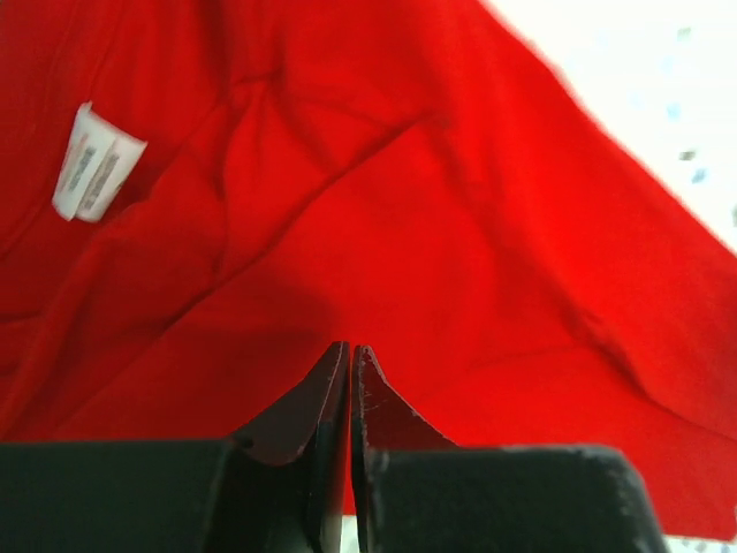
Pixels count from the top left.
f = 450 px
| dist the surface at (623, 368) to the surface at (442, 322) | 0.158 meters |
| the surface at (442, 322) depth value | 0.197 meters |
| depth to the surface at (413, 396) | 0.201 meters |
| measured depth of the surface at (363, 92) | 0.160 meters |
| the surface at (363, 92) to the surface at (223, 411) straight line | 0.123 meters |
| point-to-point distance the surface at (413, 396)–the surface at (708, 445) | 0.328 meters |
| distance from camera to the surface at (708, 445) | 0.375 meters |
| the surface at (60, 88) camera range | 0.123 meters |
